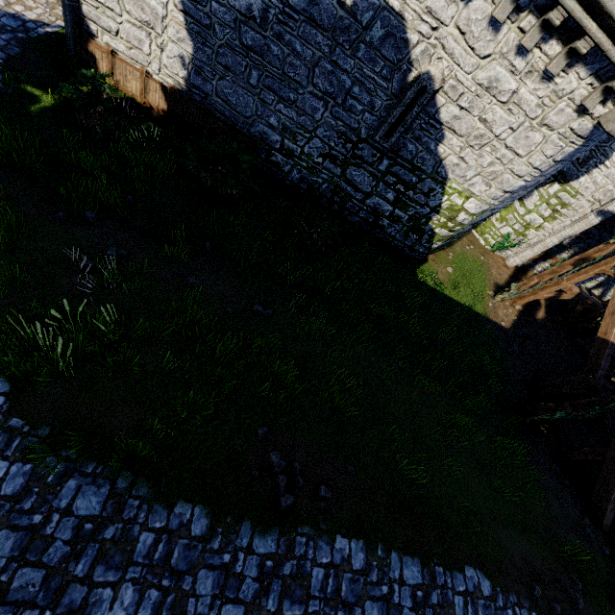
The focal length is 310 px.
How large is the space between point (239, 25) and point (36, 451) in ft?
35.8

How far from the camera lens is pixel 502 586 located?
6.10 meters

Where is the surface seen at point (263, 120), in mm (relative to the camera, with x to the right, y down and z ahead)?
(-1485, -6349, 10445)

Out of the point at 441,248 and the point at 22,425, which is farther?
the point at 441,248

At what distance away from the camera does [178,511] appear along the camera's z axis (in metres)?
5.00

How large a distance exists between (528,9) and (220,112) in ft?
28.9

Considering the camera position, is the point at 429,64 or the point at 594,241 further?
the point at 594,241

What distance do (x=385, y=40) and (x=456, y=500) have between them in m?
11.9

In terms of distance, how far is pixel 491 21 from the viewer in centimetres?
742

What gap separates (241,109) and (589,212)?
1684cm

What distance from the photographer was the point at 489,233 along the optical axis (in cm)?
1752

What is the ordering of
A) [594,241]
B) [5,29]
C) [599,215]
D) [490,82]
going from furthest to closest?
[594,241]
[599,215]
[5,29]
[490,82]

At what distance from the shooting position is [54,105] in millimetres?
9016

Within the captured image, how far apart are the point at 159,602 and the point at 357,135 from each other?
12139 mm

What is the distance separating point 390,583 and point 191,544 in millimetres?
3511

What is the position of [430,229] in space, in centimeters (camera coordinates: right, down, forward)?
(514, -326, 1279)

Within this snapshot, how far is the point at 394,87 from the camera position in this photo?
8.93 m

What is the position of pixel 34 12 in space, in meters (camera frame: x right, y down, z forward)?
(-8.93, -9.65, 10.05)

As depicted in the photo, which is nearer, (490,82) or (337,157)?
(490,82)

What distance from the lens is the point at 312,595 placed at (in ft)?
16.3

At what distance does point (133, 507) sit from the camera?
4.86 metres

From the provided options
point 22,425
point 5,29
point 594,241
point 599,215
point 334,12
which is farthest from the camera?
point 594,241

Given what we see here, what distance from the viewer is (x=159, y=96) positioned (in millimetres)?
10297
